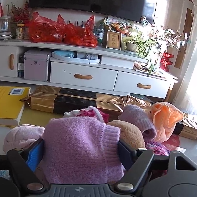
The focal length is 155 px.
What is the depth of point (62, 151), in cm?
11.8
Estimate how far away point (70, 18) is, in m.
1.304
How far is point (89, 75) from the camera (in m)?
1.261
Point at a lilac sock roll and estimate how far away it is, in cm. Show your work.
Position in the image: (76, 131)
Opposite edges: (44, 150), (117, 149)
Apparent size = sqrt((117 - 44)**2 + (150 - 149)**2) = 73 px
Physical size ~ 6.1 cm
Distance = focal length * physical size / apparent size = 155 * 6.1 / 73 = 13.0 cm
